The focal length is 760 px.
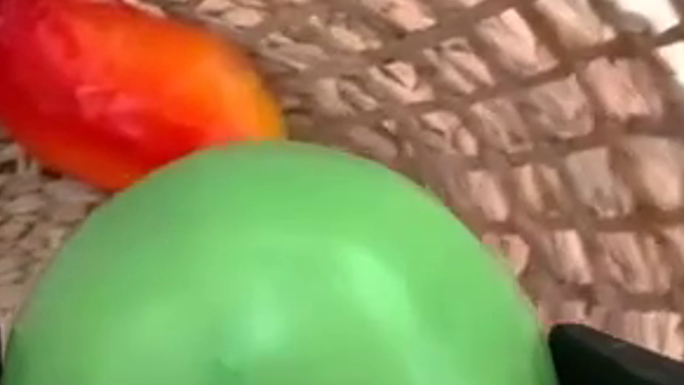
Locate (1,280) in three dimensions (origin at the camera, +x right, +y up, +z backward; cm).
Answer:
(-12.8, -3.3, -26.9)

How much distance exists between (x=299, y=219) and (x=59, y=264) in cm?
3.2

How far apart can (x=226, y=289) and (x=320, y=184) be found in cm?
2.1

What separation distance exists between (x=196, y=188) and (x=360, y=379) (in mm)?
32

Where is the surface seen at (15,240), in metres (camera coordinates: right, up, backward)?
(-0.124, -0.018, -0.273)

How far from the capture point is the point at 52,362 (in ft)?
0.280

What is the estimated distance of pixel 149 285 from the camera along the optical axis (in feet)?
0.279

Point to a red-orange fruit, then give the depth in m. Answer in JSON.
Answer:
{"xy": [114, 85], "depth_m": 0.234}

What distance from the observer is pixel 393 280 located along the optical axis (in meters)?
0.090

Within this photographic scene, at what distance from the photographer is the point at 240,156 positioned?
0.336ft

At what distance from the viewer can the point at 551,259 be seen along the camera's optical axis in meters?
0.265

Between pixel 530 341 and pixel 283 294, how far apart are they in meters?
0.034

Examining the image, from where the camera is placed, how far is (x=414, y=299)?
0.090 metres

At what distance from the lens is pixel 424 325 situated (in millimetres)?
88

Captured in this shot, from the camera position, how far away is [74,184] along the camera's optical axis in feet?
0.916
